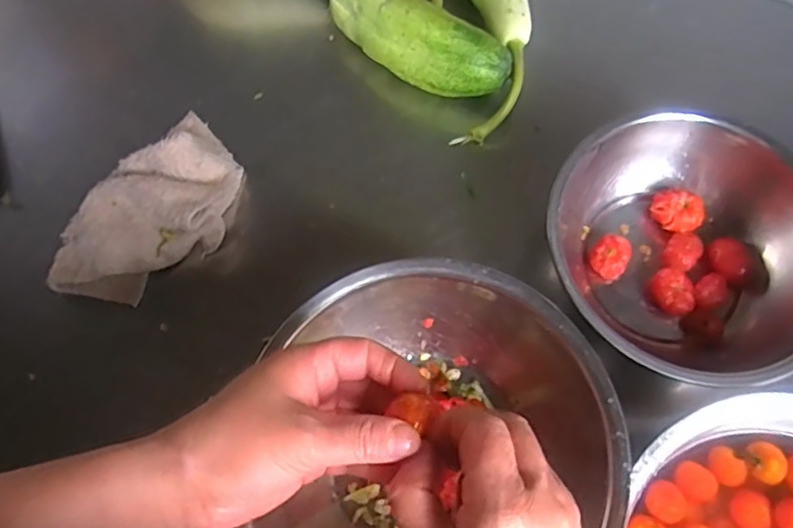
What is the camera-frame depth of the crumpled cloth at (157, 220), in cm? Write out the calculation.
Opposite edges: (48, 286), (233, 157)
Real size across the view: about 19.2 cm
Size in the image = sqrt((233 - 48)^2 + (286 - 157)^2) = 226 px
Focal length: about 600 px
Depth = focal length * real size / size in the image = 600 * 19.2 / 226 = 51.0 cm
